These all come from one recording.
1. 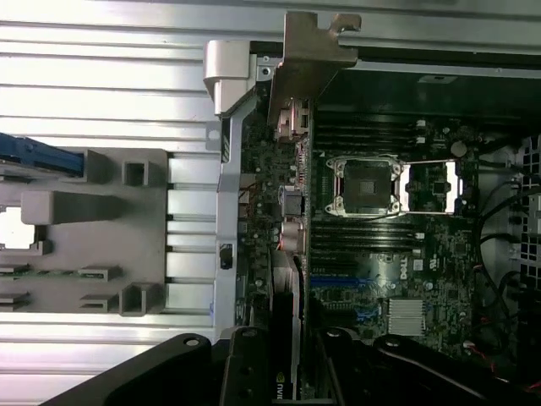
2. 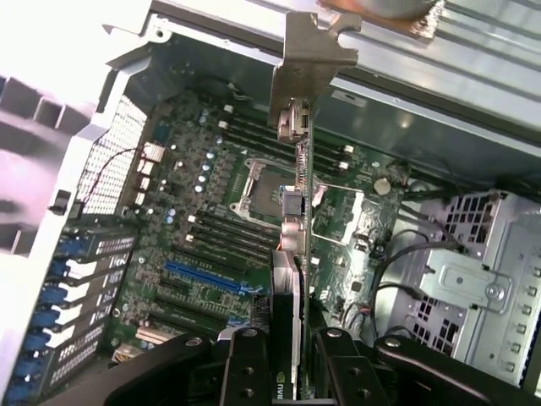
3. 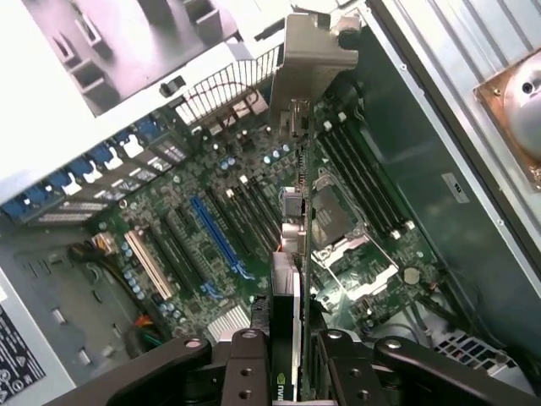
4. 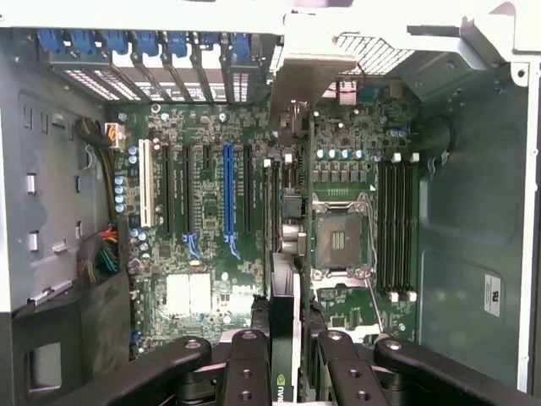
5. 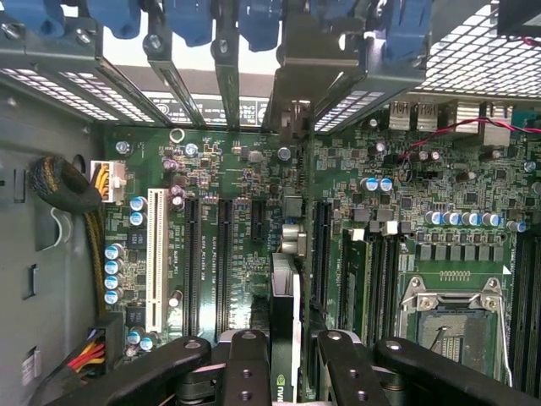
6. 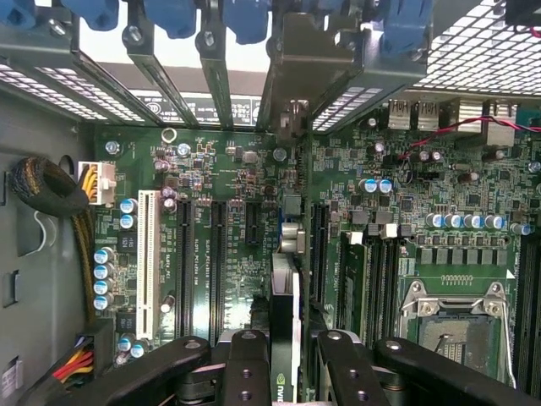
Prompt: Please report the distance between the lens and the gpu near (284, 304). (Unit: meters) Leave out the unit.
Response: 0.125

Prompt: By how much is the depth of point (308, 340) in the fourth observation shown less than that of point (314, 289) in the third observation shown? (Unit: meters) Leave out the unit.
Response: 0.269

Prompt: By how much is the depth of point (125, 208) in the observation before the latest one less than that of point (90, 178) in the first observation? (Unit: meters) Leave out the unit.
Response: 0.180

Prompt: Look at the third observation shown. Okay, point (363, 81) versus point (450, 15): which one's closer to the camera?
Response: point (363, 81)

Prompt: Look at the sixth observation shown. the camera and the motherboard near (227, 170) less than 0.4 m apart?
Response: yes

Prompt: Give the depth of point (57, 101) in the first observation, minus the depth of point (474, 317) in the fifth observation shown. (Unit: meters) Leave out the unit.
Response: 0.194

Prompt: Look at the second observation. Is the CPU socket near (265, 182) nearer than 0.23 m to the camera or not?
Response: no

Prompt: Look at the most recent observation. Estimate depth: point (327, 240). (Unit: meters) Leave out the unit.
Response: 0.207

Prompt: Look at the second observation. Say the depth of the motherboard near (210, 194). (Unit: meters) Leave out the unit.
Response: 0.394

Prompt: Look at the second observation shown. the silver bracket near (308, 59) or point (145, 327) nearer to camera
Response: silver bracket near (308, 59)

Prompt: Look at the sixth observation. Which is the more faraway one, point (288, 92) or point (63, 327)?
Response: point (63, 327)

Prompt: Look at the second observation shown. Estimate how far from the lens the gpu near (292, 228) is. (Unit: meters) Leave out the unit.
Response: 0.147

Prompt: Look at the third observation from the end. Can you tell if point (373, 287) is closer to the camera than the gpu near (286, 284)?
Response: no

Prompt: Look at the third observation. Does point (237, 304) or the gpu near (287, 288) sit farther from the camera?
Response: point (237, 304)

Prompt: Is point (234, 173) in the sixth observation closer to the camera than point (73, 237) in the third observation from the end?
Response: yes

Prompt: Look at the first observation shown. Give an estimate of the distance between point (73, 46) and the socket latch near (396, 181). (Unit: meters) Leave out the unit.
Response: 0.442

